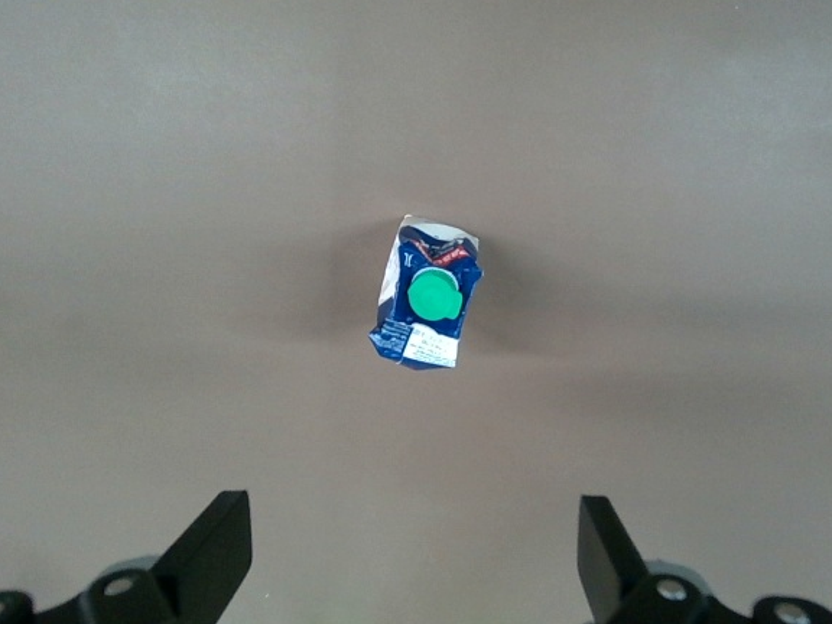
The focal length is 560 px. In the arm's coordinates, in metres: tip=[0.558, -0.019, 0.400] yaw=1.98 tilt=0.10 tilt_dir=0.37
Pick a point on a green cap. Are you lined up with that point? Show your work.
Green cap: at (435, 299)
Where the gripper would land: (438, 327)
Offset right in the picture ≈ -0.002 m
Offset up in the picture ≈ 0.021 m
Picture right, in the arm's axes = (cos(yaw), sin(yaw)) = (cos(1.98), sin(1.98)) = (-0.398, 0.917)
Picture up, in the arm's axes = (-sin(yaw), cos(yaw)) = (-0.917, -0.398)
Move = offset right × picture right + offset up × picture up = -0.002 × (-0.398, 0.917) + 0.021 × (-0.917, -0.398) = (-0.018, -0.010) m
Goal = tip + move = (0.558, -0.019) + (-0.018, -0.010) = (0.540, -0.029) m
Distance to move = √((-0.018)² + (-0.010)²) = 0.021 m
Lined up (within 0.02 m)? 0.021 ≥ 0.02, so no
